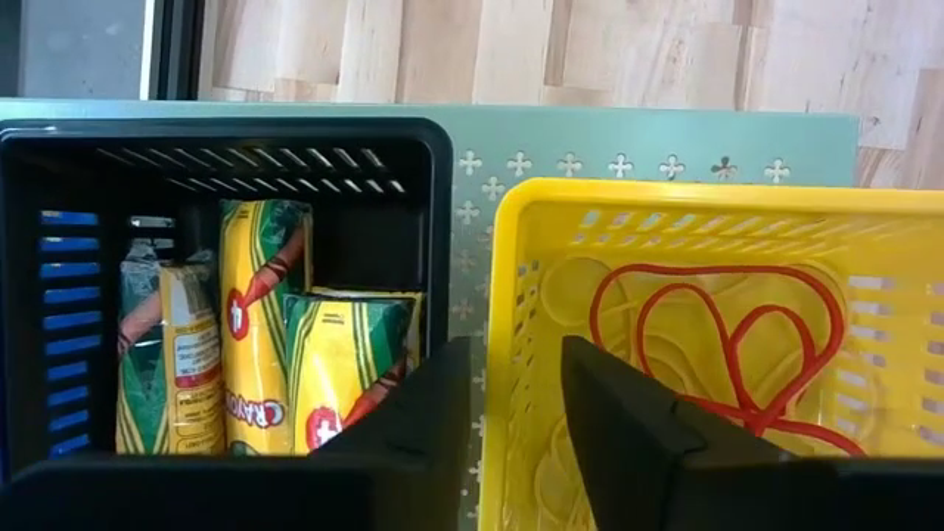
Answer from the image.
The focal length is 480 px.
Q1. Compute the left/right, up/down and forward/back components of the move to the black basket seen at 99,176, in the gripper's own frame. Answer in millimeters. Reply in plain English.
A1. Move 133 millimetres to the left, 32 millimetres up and 58 millimetres forward.

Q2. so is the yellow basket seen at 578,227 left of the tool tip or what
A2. nope

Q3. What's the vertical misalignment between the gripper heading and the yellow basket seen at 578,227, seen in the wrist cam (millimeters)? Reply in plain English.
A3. I'd say 23 millimetres up.

